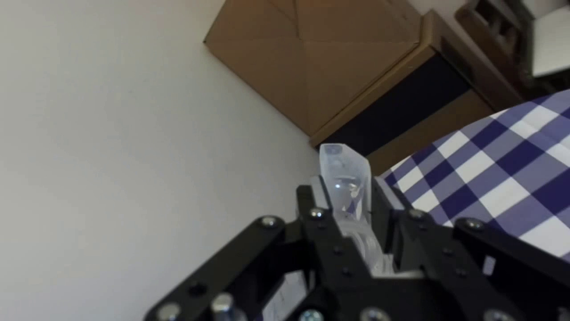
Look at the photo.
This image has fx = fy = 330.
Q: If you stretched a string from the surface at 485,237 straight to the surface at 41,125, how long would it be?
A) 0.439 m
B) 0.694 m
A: B
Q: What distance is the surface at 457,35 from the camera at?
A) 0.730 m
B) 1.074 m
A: B
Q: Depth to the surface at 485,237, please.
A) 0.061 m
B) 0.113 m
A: B
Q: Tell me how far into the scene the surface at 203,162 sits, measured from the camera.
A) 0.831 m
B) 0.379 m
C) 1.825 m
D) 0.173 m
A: A
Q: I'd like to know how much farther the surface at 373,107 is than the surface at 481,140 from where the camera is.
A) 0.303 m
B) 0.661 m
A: B
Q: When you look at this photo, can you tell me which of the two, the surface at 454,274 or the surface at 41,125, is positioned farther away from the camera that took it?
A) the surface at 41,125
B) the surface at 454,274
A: A
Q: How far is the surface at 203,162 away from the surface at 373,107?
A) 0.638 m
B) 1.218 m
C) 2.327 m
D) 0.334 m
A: A
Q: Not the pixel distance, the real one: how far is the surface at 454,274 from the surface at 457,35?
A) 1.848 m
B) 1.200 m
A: B
